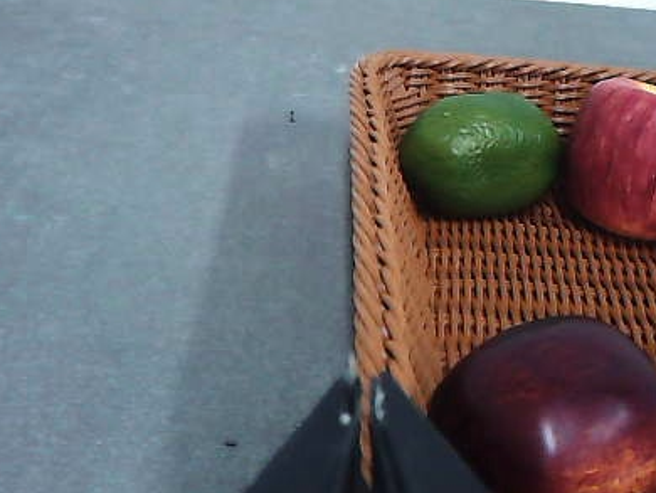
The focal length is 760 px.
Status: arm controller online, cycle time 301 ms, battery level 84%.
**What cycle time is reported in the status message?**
The reported cycle time is 301 ms.

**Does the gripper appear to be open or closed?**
It appears closed.

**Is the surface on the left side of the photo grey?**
Yes, it is grey.

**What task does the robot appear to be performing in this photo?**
The robot appears to be handling fruit in a woven basket.

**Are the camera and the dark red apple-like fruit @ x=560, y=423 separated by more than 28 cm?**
no

